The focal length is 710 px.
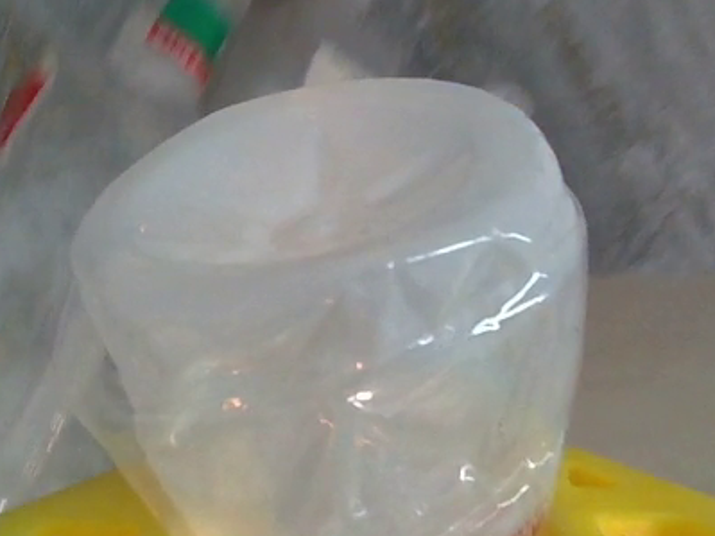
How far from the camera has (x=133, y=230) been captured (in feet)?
0.255

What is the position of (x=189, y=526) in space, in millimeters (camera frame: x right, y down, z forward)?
(-16, 25, 69)

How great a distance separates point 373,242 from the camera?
0.238ft

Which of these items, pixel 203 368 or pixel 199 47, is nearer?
pixel 203 368

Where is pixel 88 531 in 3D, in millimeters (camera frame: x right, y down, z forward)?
(-27, 26, 72)

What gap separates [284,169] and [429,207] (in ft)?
0.061

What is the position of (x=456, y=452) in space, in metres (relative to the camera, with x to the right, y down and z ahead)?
(0.009, 0.017, 0.068)

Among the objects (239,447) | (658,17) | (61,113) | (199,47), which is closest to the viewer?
(239,447)

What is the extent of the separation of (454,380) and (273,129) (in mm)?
38

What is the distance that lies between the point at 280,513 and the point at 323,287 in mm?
21

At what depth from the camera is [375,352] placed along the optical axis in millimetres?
66

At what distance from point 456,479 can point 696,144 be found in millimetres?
530

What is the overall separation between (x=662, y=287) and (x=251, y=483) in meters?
0.258

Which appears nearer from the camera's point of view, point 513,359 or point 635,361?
point 513,359

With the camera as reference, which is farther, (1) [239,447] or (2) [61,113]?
(2) [61,113]

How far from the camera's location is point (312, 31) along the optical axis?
0.323 meters

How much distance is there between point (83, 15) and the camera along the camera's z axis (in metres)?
0.263

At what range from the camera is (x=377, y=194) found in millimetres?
78

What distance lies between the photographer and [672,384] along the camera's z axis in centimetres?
23.6

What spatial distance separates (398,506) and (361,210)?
3.1 cm

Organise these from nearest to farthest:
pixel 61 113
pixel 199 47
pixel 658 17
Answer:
pixel 199 47 → pixel 61 113 → pixel 658 17

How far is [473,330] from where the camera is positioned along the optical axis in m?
0.069

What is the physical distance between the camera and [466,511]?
0.068 metres
